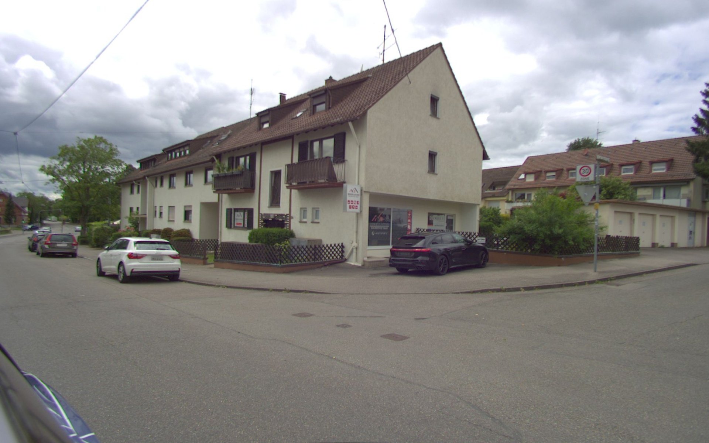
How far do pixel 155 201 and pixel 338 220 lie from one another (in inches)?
1020

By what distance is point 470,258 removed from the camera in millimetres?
13720

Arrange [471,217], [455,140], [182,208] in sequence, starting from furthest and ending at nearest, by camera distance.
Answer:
1. [182,208]
2. [471,217]
3. [455,140]

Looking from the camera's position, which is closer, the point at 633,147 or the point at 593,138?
the point at 633,147

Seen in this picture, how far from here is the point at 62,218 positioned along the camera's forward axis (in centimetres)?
5041

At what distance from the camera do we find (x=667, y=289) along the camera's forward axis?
394 inches

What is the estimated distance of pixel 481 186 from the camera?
2205cm

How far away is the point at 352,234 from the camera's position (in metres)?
15.5

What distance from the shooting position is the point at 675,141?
42349 mm

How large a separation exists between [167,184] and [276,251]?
21.3m

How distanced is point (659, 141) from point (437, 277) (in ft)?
159

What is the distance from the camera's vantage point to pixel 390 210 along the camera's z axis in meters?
20.7

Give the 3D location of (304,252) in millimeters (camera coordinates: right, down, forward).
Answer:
(-1843, 1272, 15087)

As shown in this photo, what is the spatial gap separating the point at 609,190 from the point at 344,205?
3199cm

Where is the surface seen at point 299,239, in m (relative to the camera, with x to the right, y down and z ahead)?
(-2.26, 0.86, 16.87)

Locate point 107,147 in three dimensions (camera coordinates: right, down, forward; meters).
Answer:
(-29.79, -8.68, 45.41)

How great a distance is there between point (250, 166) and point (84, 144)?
3321 cm

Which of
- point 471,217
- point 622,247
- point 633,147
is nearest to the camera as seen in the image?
point 622,247

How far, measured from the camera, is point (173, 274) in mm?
11732

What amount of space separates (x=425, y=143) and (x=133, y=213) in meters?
32.0

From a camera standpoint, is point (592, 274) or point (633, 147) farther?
point (633, 147)

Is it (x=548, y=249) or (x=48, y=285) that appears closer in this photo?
(x=48, y=285)

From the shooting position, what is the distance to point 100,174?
144 ft
